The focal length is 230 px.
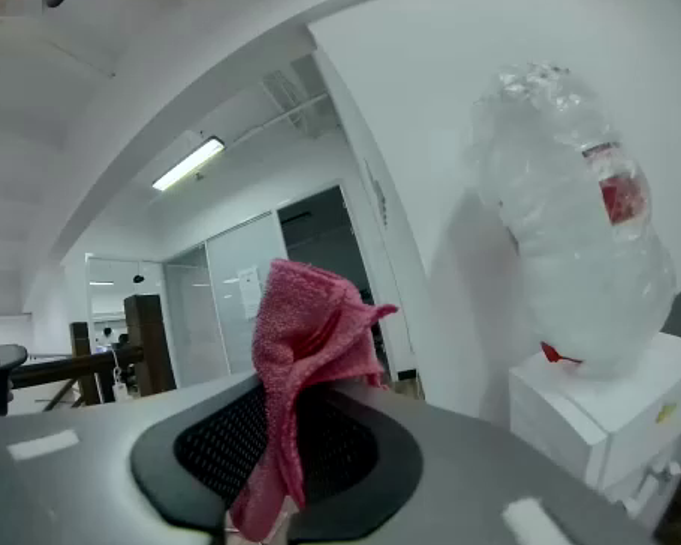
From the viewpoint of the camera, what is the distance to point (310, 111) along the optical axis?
2.317 m

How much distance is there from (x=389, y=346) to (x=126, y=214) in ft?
13.923

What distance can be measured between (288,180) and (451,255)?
2453 millimetres

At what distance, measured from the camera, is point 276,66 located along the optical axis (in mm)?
740

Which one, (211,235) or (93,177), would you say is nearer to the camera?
(93,177)

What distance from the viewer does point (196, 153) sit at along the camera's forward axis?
71.56 inches

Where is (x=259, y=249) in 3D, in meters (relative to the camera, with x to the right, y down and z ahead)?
(-0.986, -0.288, 2.625)

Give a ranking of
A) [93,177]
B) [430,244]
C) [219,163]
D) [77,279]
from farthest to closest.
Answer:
1. [219,163]
2. [77,279]
3. [93,177]
4. [430,244]

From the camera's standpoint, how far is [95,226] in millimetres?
1946

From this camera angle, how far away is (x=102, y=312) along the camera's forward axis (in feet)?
6.633

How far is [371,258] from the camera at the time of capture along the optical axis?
88.74 inches

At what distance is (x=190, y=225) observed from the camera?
111.24 inches

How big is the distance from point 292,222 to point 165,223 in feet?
7.532

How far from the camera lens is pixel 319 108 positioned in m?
2.326

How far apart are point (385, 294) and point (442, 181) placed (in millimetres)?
1783

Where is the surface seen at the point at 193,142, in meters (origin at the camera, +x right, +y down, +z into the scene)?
(-1.827, -1.716, 2.247)

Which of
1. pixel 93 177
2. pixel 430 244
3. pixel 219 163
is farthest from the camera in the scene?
pixel 219 163

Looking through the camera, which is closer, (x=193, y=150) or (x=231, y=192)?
(x=193, y=150)

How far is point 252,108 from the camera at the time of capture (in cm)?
212.3

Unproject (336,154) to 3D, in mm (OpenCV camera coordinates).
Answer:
(-10, -1326, 2392)

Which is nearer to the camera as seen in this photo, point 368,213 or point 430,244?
point 430,244

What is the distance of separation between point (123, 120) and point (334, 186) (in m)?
2.014

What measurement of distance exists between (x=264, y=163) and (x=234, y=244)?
1.143m
